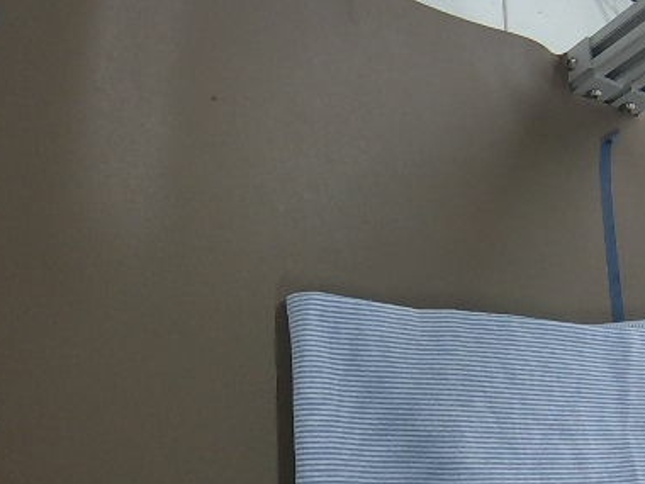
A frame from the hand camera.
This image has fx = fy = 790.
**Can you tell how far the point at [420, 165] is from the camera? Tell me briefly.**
Approximately 47.1 centimeters.

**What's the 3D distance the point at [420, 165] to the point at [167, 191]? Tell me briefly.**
Around 15.8 centimeters.

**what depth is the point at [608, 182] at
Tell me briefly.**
Its depth is about 54.1 centimeters.

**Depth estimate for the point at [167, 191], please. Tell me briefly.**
I'd say 39.0 centimeters.

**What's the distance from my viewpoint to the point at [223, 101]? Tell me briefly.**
About 42.4 centimeters from the camera.

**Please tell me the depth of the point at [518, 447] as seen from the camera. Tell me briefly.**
Somewhere near 42.7 centimeters.

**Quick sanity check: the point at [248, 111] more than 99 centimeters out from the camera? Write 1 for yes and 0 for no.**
0

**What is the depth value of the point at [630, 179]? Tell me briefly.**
It's roughly 55.4 centimeters from the lens.

